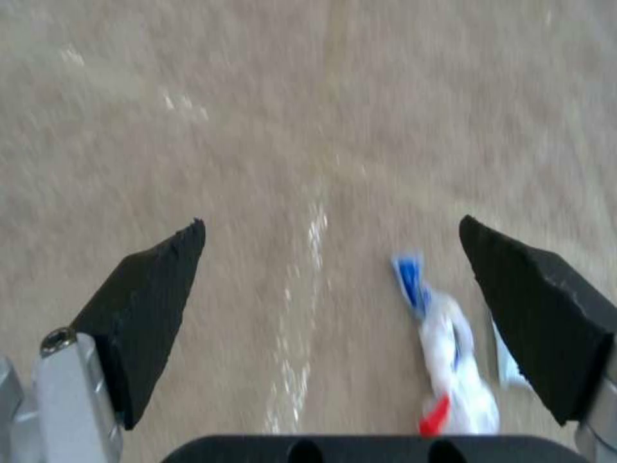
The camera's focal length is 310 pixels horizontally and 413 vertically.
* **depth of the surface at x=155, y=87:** 43.8 centimeters
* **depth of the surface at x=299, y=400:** 34.2 centimeters
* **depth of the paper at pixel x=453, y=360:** 35.2 centimeters
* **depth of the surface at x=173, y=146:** 41.2 centimeters
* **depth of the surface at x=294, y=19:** 56.2 centimeters
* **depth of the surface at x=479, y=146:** 55.6 centimeters
